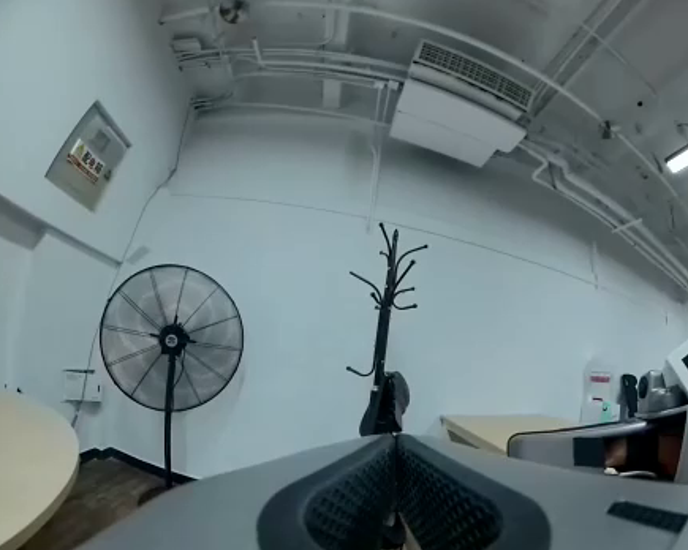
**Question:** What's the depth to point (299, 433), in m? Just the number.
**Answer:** 1.44

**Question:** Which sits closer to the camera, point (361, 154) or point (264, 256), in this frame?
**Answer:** point (264, 256)

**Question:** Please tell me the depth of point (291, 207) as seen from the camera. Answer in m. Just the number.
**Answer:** 1.97

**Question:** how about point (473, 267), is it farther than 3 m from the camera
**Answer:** No

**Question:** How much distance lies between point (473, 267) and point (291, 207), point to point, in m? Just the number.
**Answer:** 1.60

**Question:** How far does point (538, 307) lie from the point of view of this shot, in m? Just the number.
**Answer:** 1.81

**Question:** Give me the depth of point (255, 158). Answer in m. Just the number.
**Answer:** 2.10

